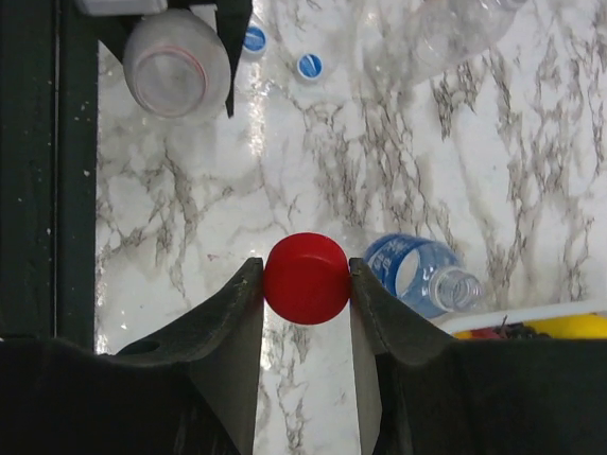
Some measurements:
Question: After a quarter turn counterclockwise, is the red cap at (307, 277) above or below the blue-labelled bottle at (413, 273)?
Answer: below

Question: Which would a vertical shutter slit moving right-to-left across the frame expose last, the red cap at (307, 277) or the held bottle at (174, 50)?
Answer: the held bottle

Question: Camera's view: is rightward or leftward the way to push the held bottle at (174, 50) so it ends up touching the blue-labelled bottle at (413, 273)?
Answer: rightward

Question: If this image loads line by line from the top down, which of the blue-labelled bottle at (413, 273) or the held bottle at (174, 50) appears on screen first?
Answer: the held bottle

